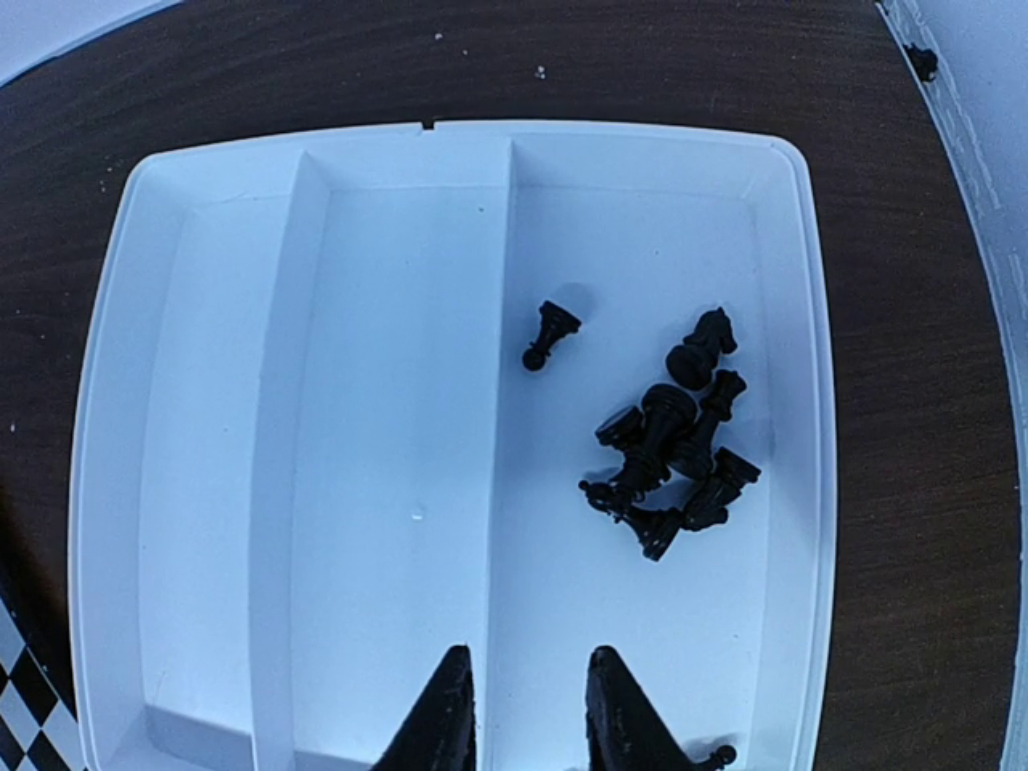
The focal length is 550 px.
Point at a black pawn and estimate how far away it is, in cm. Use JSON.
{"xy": [558, 322], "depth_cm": 18.7}
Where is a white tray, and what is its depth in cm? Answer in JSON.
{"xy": [326, 474], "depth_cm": 19.2}
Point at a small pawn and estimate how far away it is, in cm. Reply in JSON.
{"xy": [691, 453], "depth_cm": 17.2}
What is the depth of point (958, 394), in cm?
19.0
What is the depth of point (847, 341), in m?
0.20
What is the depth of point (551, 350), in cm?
19.7
